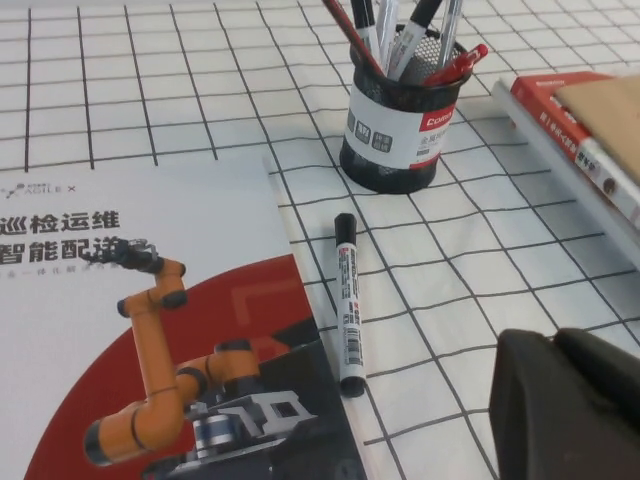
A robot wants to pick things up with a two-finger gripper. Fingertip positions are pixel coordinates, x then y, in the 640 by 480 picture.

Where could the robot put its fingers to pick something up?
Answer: [[320, 293], [373, 297]]

